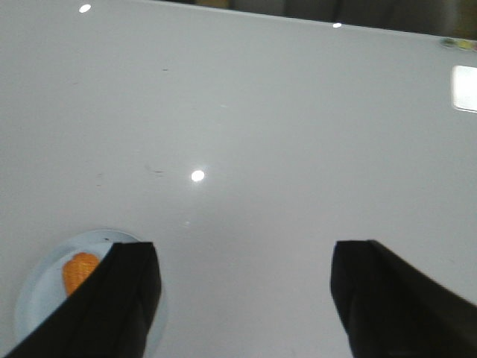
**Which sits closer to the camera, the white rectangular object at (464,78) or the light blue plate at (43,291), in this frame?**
the light blue plate

